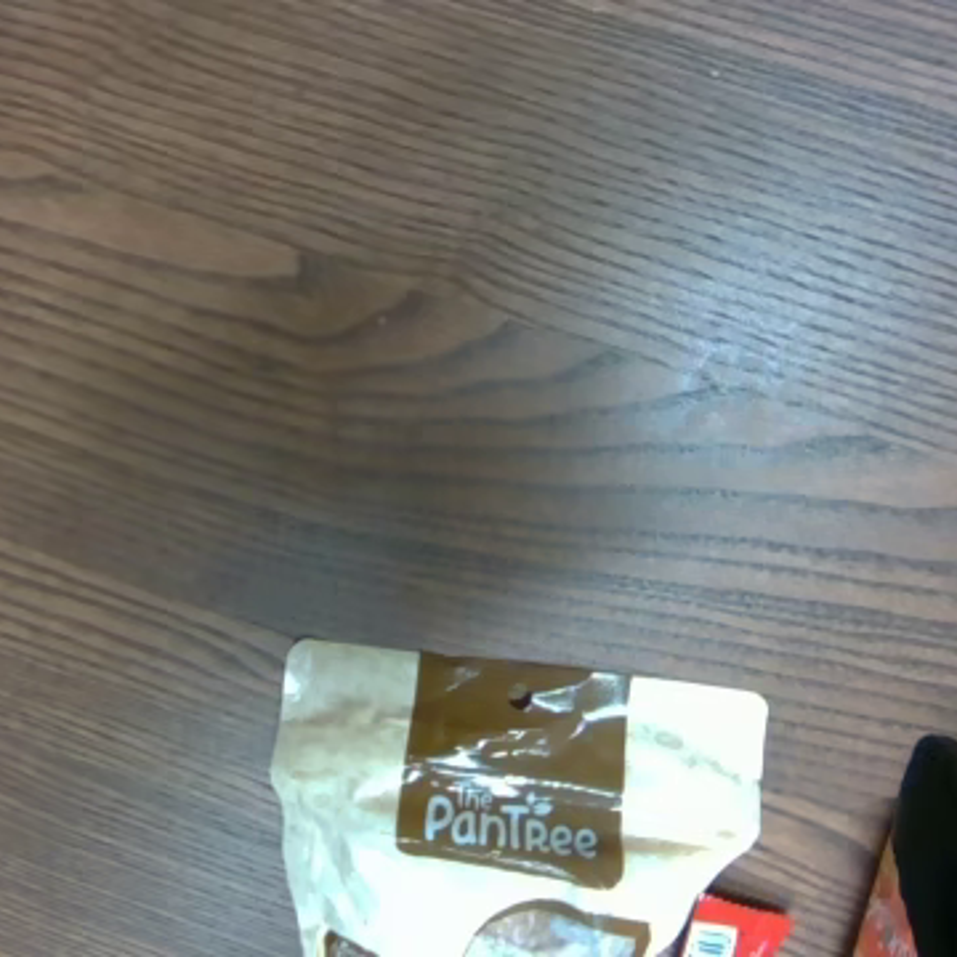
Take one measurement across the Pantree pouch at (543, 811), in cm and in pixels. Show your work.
Real size ≈ 15.4 cm
Opposite edges: (281, 796), (758, 824)
Size in the image = √((758 − 281)² + (824 − 796)²) = 478 px
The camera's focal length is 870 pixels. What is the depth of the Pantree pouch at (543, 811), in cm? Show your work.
Depth = focal length × real size / size in the image = 870 × 15.4 / 478 = 28.0 cm
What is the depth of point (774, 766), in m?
0.282
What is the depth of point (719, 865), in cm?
27.7
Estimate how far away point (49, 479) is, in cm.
29.0
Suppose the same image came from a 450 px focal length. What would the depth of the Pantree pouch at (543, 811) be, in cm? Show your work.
Depth = focal length × real size / size in the image = 450 × 15.4 / 478 = 14.5 cm
